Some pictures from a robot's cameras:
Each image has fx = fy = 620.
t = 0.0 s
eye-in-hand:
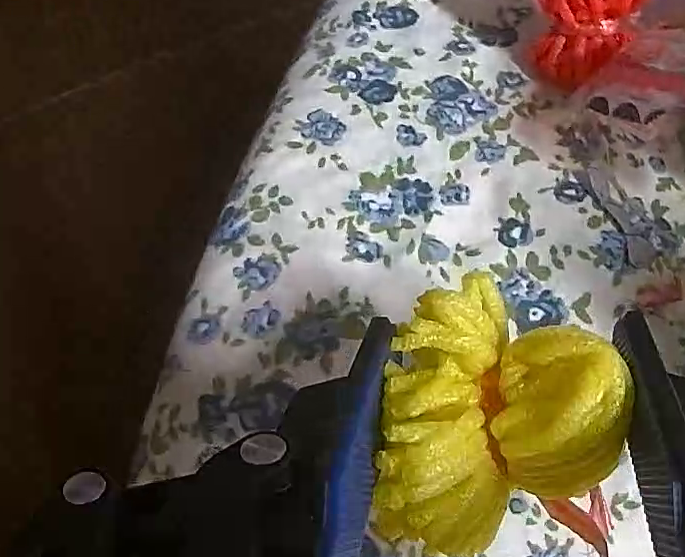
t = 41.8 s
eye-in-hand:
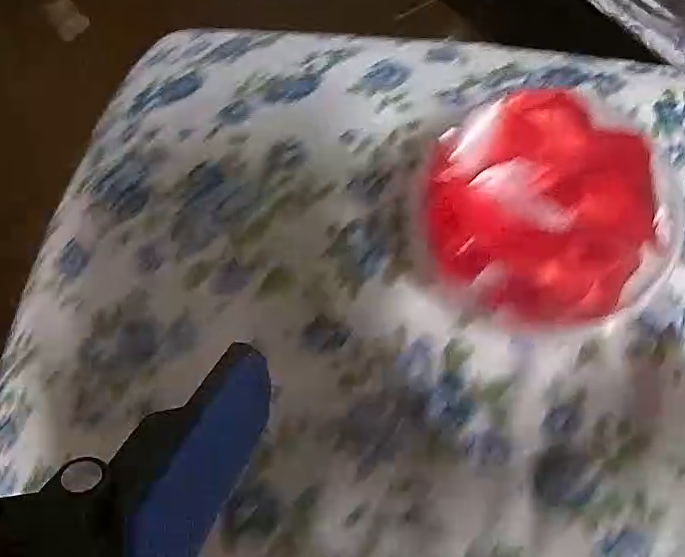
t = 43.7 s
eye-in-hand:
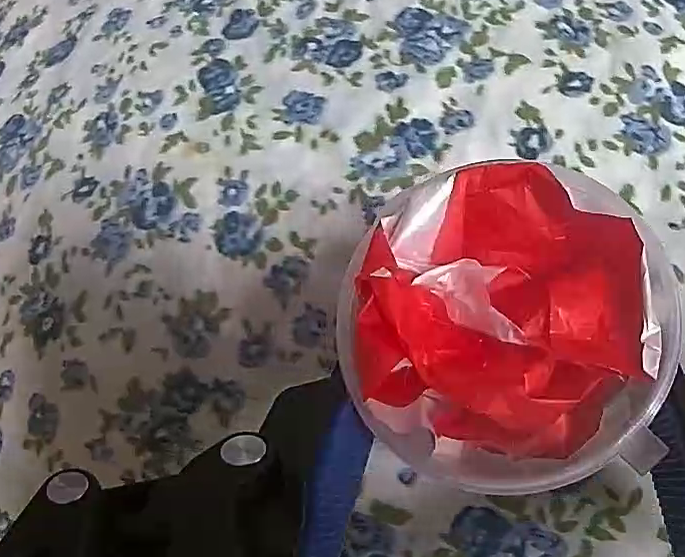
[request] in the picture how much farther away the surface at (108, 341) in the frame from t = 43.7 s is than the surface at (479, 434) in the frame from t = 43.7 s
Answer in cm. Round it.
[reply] 9 cm
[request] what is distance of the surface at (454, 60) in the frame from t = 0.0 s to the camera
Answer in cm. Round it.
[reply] 22 cm
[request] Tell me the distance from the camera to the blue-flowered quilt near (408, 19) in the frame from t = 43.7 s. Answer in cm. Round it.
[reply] 19 cm
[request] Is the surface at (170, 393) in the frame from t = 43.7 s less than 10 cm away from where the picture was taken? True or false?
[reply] false
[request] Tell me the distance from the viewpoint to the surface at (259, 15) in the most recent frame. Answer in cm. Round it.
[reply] 21 cm
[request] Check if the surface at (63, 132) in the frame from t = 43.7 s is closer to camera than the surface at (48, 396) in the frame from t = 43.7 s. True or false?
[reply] false
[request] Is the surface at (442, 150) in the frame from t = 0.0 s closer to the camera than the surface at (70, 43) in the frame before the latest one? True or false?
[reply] true
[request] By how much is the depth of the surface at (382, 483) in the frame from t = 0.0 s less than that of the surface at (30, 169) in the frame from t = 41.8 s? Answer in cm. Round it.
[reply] 87 cm
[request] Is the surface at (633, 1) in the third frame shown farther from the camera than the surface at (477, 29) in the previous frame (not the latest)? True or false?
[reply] false
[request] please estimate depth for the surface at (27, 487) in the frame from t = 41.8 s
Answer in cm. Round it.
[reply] 15 cm
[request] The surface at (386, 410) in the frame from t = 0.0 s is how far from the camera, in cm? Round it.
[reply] 11 cm
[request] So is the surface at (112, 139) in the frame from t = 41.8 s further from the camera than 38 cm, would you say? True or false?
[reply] false
